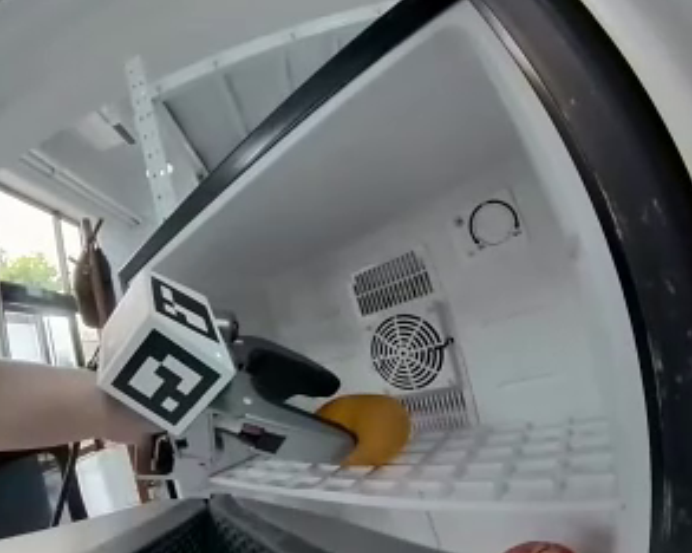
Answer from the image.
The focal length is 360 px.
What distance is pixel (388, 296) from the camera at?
40.4 cm.
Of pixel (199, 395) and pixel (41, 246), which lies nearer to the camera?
Pixel (199, 395).
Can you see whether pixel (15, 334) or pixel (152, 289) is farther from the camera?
Pixel (15, 334).
